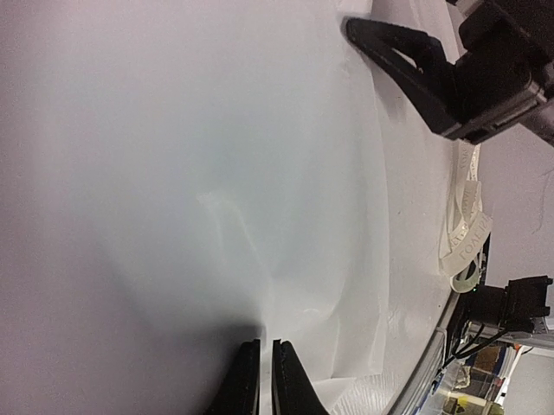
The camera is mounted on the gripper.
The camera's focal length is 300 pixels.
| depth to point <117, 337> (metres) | 0.068 |
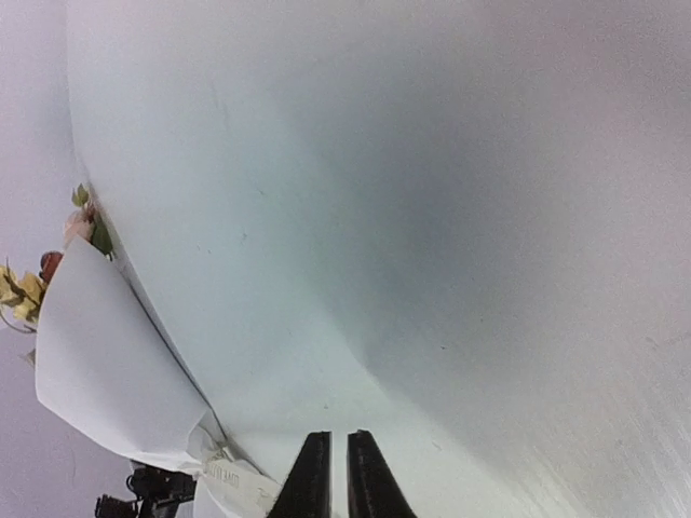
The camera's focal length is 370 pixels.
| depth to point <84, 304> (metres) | 0.302 |
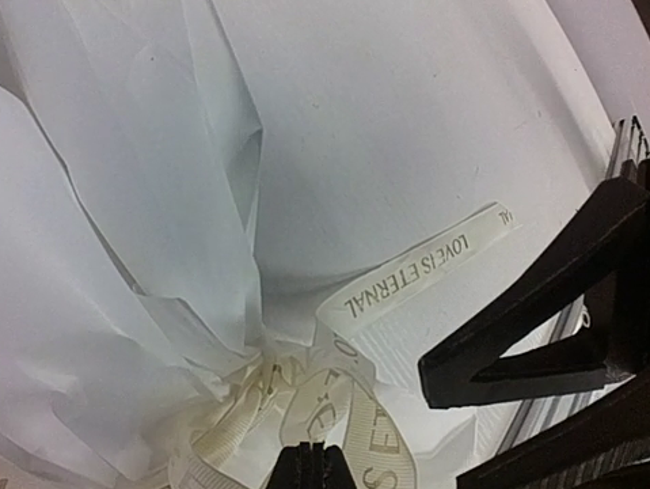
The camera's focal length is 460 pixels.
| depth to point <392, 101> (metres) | 0.277 |
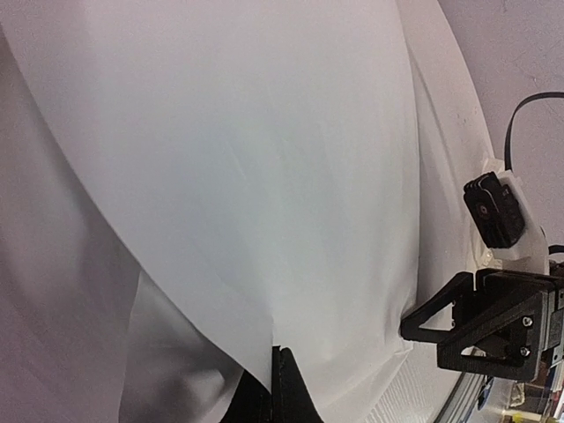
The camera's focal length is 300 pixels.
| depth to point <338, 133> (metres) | 0.183 |
